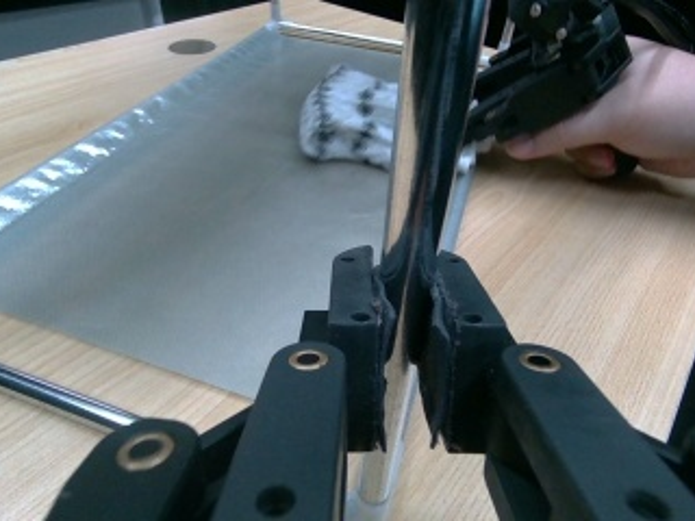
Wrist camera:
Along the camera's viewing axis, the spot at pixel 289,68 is 47.9 centimetres out.
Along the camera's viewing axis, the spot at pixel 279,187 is 31.6 centimetres out.
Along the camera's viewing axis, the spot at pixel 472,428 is 8.2 centimetres out.
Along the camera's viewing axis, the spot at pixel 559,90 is 27.4 centimetres out.
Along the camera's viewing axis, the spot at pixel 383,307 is 8.7 centimetres out.
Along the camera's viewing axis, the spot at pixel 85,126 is 36.5 centimetres out.
